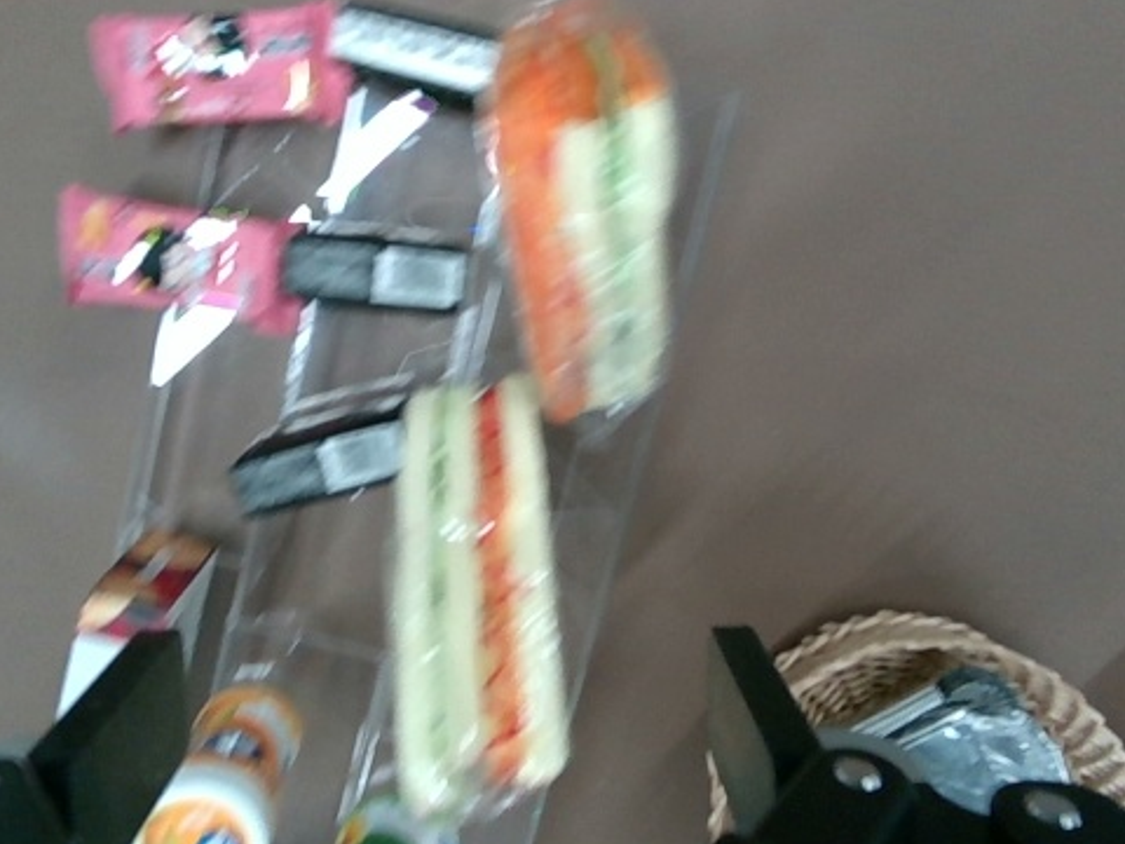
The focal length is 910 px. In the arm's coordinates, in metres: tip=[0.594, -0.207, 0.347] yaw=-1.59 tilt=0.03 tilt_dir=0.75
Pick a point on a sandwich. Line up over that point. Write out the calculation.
Sandwich: pixel (577, 221)
Spot straight below the gripper: (499, 413)
Offset right in the image ≈ 0.028 m
Offset up in the image ≈ 0.072 m
Image right, in the arm's axes = (cos(yaw), sin(yaw)) = (cos(-1.59), sin(-1.59)) = (-0.019, -1.000)
Image up, in the arm's axes = (-sin(yaw), cos(yaw)) = (1.000, -0.019)
Move = offset right × image right + offset up × image up = 0.028 × (-0.019, -1.000) + 0.072 × (1.000, -0.019) = (0.071, -0.029) m
Target = tip + move = (0.594, -0.207) + (0.071, -0.029) = (0.665, -0.236) m
Length of the move = √(0.071² + (-0.029)²) = 0.077 m
Lined up before moving (within 0.02 m)? 0.077 ≥ 0.02, so no
